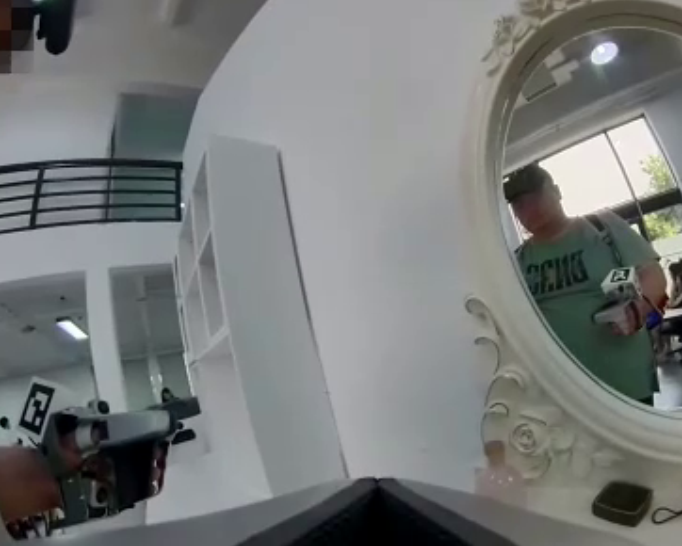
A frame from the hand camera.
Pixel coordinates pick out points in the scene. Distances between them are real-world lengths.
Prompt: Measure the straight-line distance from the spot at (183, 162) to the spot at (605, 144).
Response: approximately 12.0 feet

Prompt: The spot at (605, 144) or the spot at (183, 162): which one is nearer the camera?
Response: the spot at (605, 144)

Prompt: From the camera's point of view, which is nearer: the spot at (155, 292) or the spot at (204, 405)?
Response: the spot at (204, 405)

